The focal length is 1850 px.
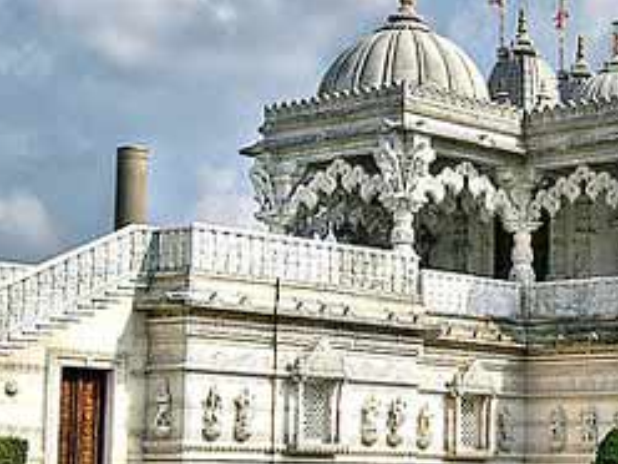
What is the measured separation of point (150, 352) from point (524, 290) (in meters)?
13.7

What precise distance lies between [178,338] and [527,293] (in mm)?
13509

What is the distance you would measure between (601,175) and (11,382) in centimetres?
2013

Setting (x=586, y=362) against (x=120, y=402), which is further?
(x=586, y=362)

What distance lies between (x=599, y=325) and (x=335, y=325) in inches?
343

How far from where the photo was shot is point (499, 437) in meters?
47.9

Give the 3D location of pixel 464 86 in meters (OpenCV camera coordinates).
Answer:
(4.61, -4.32, 54.80)

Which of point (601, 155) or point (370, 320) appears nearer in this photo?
point (370, 320)

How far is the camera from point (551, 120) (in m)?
52.1

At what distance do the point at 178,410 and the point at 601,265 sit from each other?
65.2 ft

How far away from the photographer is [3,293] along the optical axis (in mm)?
36999

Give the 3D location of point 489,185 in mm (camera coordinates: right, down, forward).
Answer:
(5048, -1293, 51715)

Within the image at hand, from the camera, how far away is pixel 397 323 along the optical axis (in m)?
43.8

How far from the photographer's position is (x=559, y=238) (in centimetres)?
5587

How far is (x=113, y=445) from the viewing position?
39.1 meters

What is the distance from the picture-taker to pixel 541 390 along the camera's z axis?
48670 millimetres

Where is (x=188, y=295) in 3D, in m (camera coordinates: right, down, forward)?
(-2.53, 1.34, 39.28)

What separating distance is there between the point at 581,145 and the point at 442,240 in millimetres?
7076

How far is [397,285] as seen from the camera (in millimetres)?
44343

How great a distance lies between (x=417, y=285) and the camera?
45.0 m

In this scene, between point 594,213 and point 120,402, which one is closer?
point 120,402
